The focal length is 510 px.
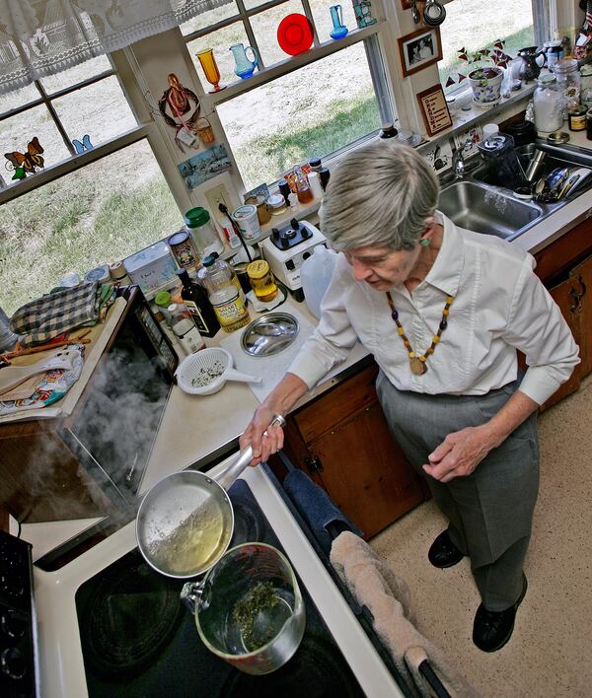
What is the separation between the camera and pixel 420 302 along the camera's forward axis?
1.15m

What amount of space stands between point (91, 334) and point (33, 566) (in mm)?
578

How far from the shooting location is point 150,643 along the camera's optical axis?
3.39 feet

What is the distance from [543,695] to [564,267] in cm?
134

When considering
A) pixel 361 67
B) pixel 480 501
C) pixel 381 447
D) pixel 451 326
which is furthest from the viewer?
pixel 361 67

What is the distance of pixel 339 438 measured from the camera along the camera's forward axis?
1604 millimetres

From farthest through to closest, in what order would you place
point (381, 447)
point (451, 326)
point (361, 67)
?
point (361, 67)
point (381, 447)
point (451, 326)

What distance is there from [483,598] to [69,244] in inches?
73.3

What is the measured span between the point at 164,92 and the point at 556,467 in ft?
6.53

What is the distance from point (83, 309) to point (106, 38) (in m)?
0.75

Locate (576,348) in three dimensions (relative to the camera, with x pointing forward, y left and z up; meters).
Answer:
(1.19, -0.65, 0.00)

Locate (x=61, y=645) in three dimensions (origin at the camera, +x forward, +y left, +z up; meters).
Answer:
(1.06, 0.49, -0.61)

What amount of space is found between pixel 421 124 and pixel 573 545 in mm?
1747

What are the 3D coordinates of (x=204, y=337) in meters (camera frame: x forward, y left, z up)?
(1.83, 0.33, 0.04)

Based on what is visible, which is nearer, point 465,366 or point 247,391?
point 465,366

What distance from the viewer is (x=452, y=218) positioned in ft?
7.20

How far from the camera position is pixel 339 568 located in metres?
1.00

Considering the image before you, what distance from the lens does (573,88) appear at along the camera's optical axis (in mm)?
2150

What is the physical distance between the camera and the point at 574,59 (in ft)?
7.18

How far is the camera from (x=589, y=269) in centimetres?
179

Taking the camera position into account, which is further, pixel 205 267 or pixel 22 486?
pixel 205 267

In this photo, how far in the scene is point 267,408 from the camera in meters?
1.31
